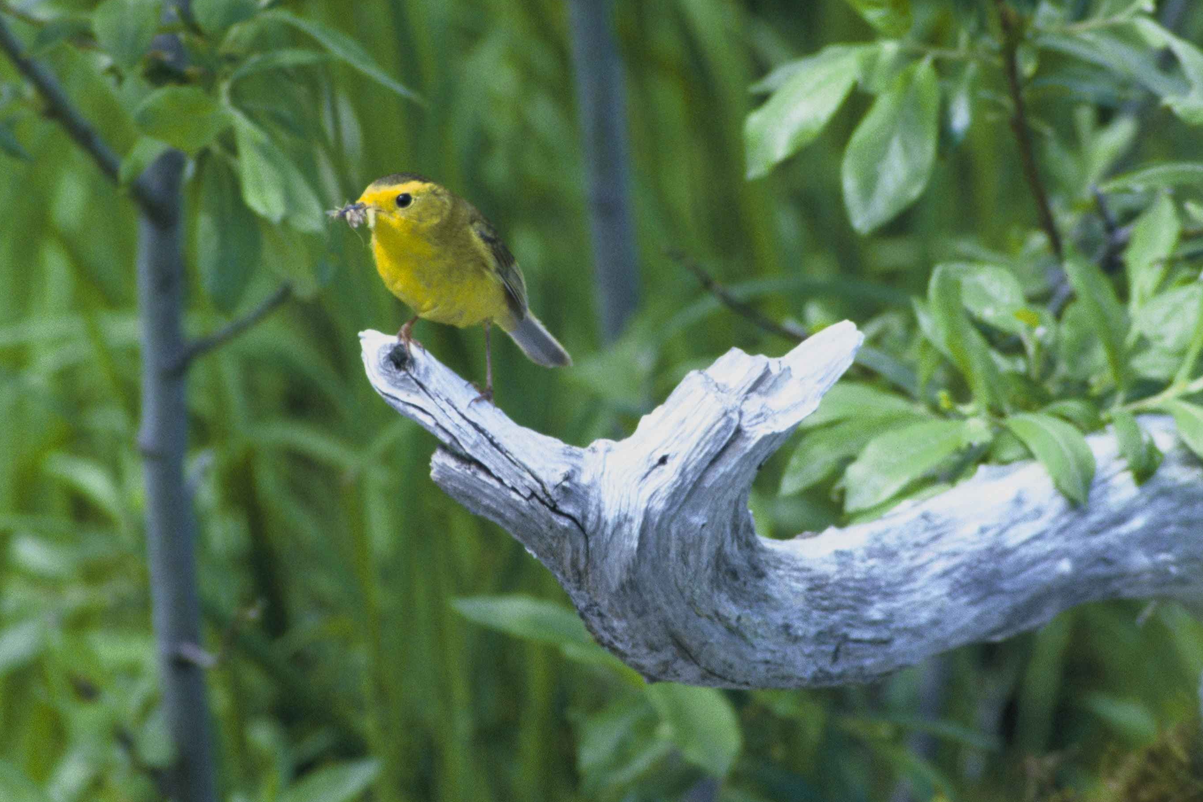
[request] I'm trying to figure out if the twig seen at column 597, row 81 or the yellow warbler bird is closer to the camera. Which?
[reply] The yellow warbler bird
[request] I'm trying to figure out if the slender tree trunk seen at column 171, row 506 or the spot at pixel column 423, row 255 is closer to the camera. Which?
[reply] The spot at pixel column 423, row 255
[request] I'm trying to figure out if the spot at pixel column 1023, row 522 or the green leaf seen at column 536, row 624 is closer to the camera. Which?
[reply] The spot at pixel column 1023, row 522
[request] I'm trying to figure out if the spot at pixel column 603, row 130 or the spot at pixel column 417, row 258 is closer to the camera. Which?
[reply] The spot at pixel column 417, row 258
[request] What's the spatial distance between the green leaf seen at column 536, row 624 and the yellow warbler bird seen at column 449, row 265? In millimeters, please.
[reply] ~210 millimeters
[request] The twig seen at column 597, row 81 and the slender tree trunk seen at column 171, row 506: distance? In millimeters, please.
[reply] ~371 millimeters
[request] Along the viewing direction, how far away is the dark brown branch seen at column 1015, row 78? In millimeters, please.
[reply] ~936 millimeters
